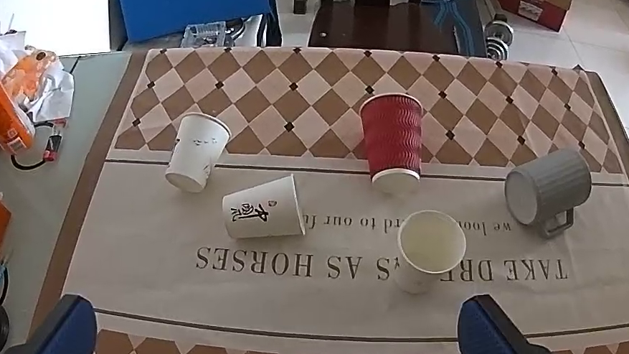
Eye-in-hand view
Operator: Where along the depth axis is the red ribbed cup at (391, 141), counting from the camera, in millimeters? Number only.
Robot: 550
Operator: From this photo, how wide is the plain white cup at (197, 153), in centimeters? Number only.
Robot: 6.3
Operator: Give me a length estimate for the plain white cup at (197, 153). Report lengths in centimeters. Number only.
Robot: 10.7
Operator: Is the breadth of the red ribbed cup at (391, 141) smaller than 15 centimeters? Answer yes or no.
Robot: yes
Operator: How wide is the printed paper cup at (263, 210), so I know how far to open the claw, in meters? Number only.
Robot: 0.062
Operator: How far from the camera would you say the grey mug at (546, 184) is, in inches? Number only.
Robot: 19.0
